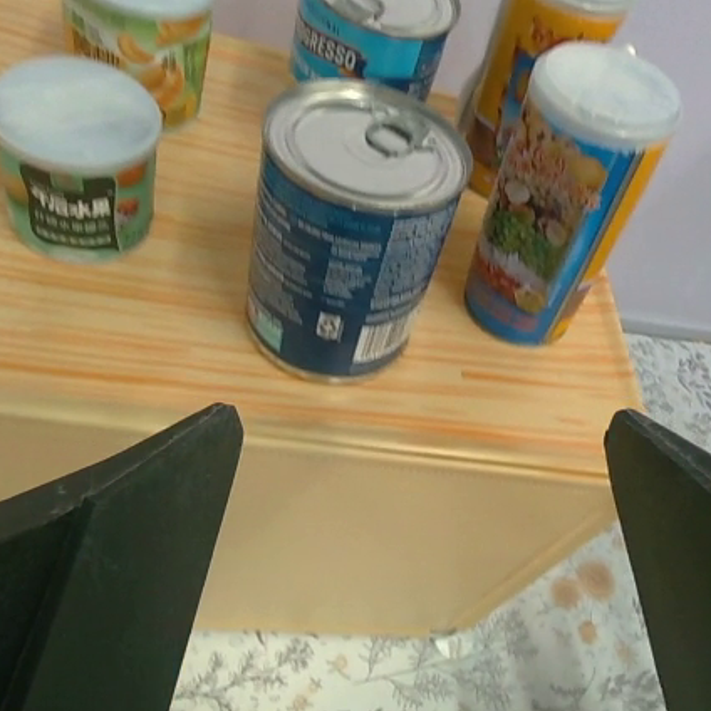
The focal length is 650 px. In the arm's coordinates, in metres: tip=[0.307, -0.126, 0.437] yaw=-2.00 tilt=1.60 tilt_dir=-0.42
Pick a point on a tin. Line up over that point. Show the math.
Tin: at (366, 168)
Spot straight below the gripper: (297, 610)
Offset right in the image ≈ -0.013 m, after correcting for the viewing angle (in raw pixels, the point is right of the landing spot)
Offset up in the image ≈ 0.131 m
Image right, in the arm's axes = (cos(yaw), sin(yaw)) = (cos(-2.00), sin(-2.00)) = (-0.416, -0.909)
Image up, in the arm's axes = (-sin(yaw), cos(yaw)) = (0.909, -0.416)
Move = offset right × image right + offset up × image up = -0.013 × (-0.416, -0.909) + 0.131 × (0.909, -0.416) = (0.124, -0.043) m
New position = tip + move = (0.307, -0.126) + (0.124, -0.043) = (0.431, -0.169) m
Length of the move = √(0.124² + (-0.043)²) = 0.131 m
Lined up before the move (within 0.02 m)? 0.131 ≥ 0.02, so no
